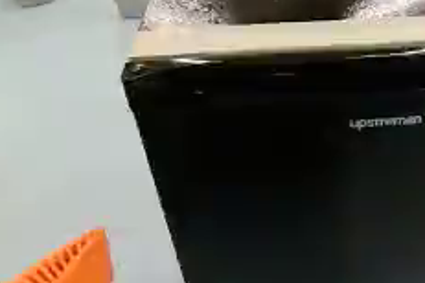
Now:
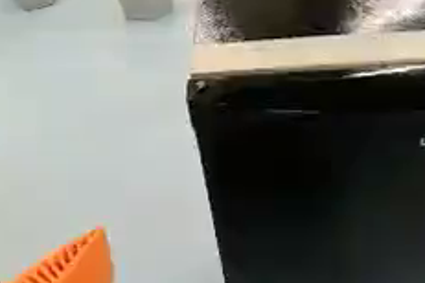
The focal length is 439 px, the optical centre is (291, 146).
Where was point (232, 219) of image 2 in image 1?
[180, 199]
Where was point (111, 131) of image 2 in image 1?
[101, 126]
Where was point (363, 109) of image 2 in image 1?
[293, 92]
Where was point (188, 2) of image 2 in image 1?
out of view
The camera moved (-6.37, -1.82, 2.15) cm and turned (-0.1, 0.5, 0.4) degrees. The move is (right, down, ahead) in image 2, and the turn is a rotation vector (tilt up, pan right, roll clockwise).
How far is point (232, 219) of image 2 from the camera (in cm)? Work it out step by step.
Same point in image 1: (180, 199)
Lens distortion: small
Without the rotation = (180, 199) rotated by (0.1, -0.5, -0.4) degrees = (176, 199)
Shift in x = 176 - 232 = -56 px
Pixels from centre = 176 - 291 = -115 px
Depth = (focal length * move right - pixels from centre * move ahead) / shift = (439 * (-6.37) - (-115) * 2.15) / (-56) = (-2796.43 - (-247.25)) / (-56) = -2549.18 / (-56) = 45.5 cm
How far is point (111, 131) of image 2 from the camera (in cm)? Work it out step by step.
Same point in image 1: (101, 126)
Lens distortion: small
Without the rotation = (101, 126) rotated by (0.1, -0.5, -0.4) degrees = (96, 126)
Shift in x = 96 - 111 = -15 px
Pixels from centre = 96 - 291 = -195 px
Depth = (focal length * move right - pixels from centre * move ahead) / shift = (439 * (-6.37) - (-195) * 2.15) / (-15) = (-2796.43 - (-419.25)) / (-15) = -2377.18 / (-15) = 158.5 cm
